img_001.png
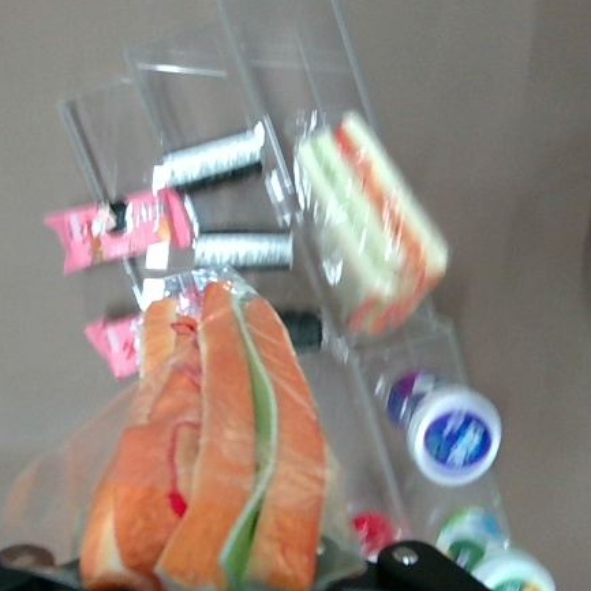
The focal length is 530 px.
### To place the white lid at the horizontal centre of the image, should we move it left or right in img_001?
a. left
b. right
a. left

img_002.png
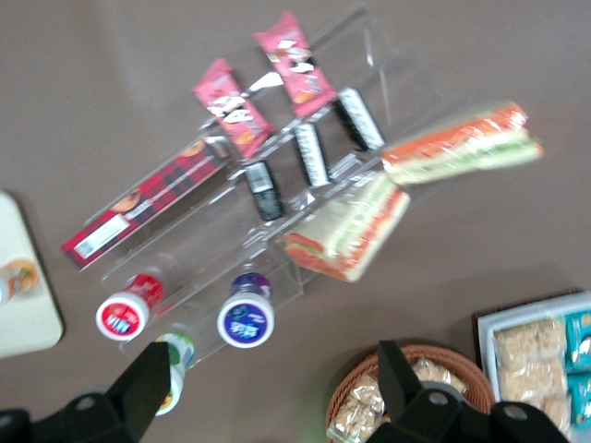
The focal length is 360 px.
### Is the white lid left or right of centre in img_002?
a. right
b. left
b. left

